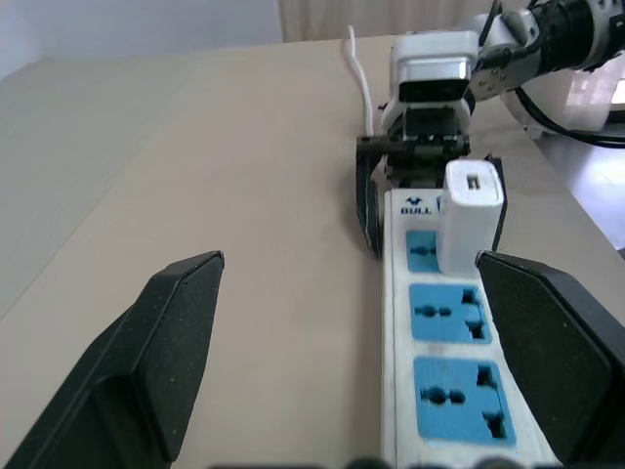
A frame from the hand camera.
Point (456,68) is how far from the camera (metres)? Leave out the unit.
0.228
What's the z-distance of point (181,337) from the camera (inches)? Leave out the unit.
2.9
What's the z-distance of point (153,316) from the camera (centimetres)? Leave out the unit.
6.7
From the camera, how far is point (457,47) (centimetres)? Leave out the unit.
22.8
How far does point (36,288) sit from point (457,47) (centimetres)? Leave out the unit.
32.5
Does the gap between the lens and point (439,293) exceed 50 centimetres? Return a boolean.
False
